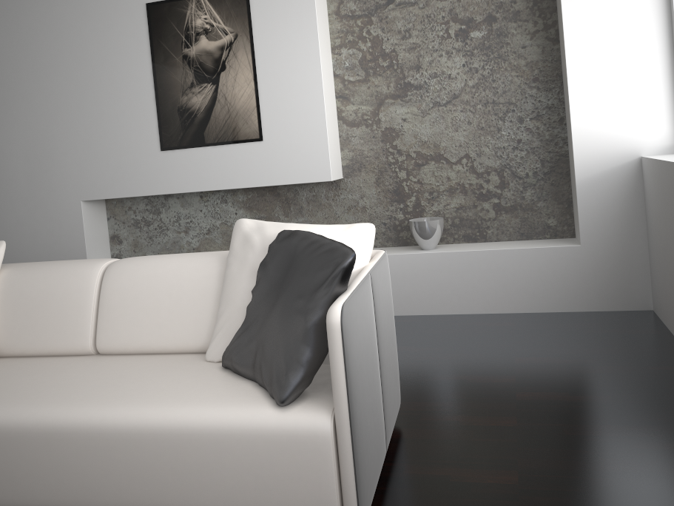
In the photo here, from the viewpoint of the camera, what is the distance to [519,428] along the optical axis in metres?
2.46

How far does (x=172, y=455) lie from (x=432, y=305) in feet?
8.04

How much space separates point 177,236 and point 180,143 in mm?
765

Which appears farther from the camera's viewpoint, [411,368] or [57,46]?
[57,46]

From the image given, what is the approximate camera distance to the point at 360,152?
431 centimetres

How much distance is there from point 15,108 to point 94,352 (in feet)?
9.38

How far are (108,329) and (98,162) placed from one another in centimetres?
234

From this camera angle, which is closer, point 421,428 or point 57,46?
point 421,428

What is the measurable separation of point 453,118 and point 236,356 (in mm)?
2552

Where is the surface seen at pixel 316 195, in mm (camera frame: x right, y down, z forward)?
(-142, -392, 4441)

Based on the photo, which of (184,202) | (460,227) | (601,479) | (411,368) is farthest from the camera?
(184,202)

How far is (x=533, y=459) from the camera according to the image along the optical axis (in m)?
2.23

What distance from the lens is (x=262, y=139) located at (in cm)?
417

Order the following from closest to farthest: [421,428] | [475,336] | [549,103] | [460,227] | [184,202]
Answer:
[421,428] → [475,336] → [549,103] → [460,227] → [184,202]

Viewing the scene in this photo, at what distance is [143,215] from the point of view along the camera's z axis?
15.8 feet

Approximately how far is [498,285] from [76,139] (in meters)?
3.03

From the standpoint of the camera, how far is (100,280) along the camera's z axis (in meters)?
2.60

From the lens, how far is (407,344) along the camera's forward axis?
3.56 meters

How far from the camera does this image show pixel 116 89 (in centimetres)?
438

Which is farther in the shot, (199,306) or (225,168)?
(225,168)

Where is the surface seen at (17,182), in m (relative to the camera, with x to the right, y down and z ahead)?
(-2.34, -0.51, 4.71)

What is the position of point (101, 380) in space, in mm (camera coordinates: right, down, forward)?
(-775, 416, 2206)

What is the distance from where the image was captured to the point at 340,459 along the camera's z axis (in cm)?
178
